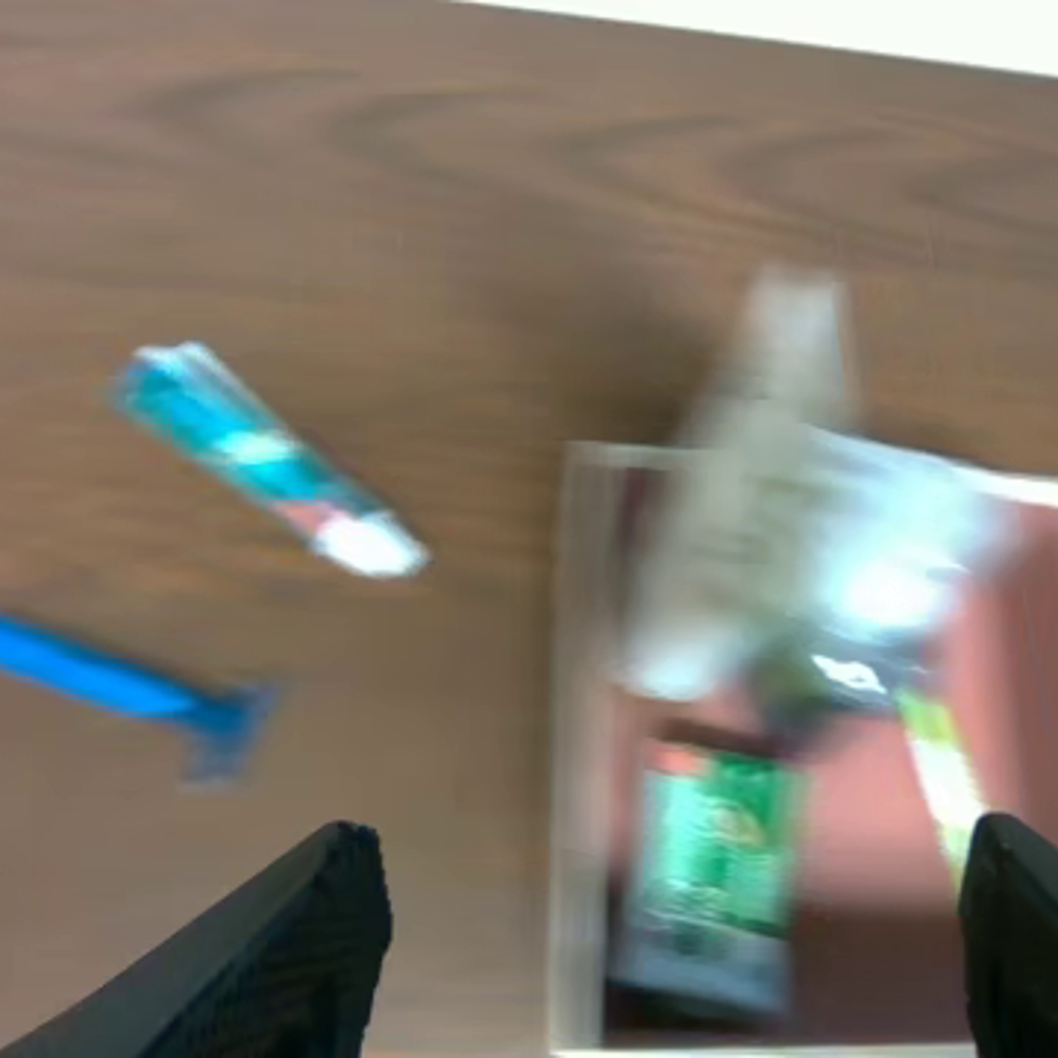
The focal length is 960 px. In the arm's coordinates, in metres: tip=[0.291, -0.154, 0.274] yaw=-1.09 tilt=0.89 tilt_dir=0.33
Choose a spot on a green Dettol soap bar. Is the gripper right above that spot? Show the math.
Green Dettol soap bar: at (718, 806)
Spot straight below the gripper: (503, 929)
Error right in the picture ~ 0.073 m
Error up in the picture ~ 0.042 m
Picture right, in the arm's axes = (cos(yaw), sin(yaw)) = (cos(-1.09), sin(-1.09)) = (0.462, -0.887)
Picture up, in the arm's axes = (-sin(yaw), cos(yaw)) = (0.887, 0.462)
Move = error right * picture right + error up * picture up = 0.073 * (0.462, -0.887) + 0.042 * (0.887, 0.462) = (0.071, -0.045) m
Target = tip + move = (0.291, -0.154) + (0.071, -0.045) = (0.362, -0.199) m
Length of the move = sqrt(0.071**2 + (-0.045)**2) = 0.084 m
Lined up (within 0.02 m)? 0.084 >= 0.02, so no
